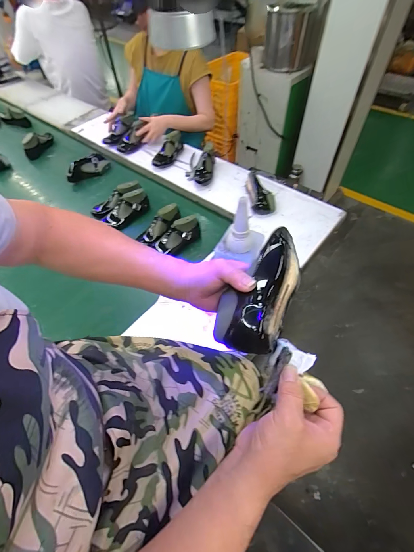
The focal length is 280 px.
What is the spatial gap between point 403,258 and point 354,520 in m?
1.520

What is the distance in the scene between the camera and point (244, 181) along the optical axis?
3.526 feet

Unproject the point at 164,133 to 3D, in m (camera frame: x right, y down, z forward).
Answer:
(-0.192, -0.641, 1.257)

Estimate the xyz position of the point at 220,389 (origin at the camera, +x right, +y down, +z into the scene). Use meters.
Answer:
(0.025, 0.216, 0.531)

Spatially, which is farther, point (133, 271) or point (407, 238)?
point (407, 238)

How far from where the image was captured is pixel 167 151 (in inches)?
46.43

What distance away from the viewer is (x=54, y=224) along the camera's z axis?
385 millimetres

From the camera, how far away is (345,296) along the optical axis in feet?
5.417

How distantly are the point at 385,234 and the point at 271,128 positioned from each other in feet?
3.675

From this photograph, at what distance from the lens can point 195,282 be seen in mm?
398

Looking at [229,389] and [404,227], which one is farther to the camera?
[404,227]

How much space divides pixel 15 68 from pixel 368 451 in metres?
3.121

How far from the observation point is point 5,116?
5.218ft

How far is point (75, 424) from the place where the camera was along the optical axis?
0.284 metres

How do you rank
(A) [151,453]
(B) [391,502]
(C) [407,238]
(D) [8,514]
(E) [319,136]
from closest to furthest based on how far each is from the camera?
(D) [8,514] < (A) [151,453] < (B) [391,502] < (E) [319,136] < (C) [407,238]

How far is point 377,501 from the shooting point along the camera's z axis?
3.572ft

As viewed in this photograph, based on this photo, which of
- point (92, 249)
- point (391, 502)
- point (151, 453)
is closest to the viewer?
point (92, 249)

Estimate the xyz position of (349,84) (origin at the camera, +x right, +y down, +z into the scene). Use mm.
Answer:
(769, -1036, 1514)

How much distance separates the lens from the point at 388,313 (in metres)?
1.577

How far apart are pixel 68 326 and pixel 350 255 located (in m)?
1.733

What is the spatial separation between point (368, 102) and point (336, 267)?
99.3 cm

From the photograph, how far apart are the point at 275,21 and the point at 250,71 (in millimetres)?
251

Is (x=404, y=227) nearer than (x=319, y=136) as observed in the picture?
No
